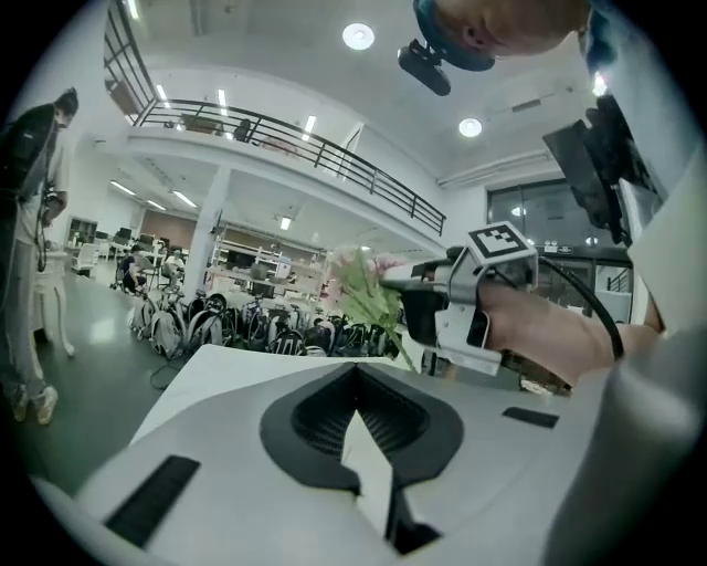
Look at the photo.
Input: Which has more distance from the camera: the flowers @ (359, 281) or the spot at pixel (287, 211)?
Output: spot at pixel (287, 211)
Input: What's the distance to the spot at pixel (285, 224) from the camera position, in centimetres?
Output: 414.5
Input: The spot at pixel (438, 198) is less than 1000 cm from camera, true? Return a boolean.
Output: True
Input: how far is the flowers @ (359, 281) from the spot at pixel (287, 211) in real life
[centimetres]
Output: 427.2
